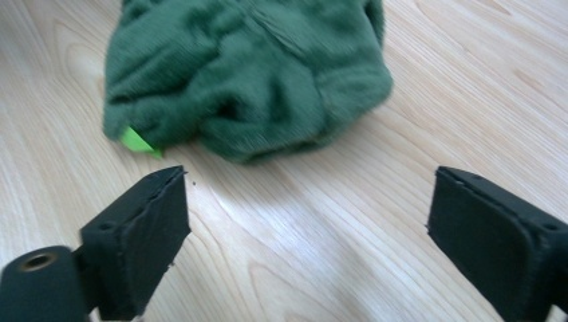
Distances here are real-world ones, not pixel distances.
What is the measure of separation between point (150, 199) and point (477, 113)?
200 mm

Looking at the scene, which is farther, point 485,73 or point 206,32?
point 485,73

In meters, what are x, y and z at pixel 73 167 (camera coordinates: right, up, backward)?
(-0.117, -0.004, -0.160)

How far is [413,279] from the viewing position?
14.0 centimetres

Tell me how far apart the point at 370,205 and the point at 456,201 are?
0.246 ft

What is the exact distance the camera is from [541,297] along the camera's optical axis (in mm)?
61

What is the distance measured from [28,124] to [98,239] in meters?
0.164

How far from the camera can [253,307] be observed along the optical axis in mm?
132

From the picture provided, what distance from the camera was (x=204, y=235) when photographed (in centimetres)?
14.6

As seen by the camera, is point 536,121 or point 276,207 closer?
point 276,207

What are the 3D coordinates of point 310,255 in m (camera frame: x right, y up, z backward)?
(0.013, -0.047, -0.143)

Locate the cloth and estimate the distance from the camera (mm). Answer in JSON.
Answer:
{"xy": [248, 74], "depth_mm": 138}

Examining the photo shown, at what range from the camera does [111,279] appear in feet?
0.203

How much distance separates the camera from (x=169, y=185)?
8.2 cm

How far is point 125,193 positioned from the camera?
7.6 cm

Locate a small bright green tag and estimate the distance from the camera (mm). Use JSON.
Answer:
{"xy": [139, 142], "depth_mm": 149}

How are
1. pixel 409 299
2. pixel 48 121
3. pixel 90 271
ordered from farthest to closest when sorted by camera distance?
pixel 48 121
pixel 409 299
pixel 90 271

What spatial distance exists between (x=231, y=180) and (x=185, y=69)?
6.1cm

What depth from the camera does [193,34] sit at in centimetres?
14.5
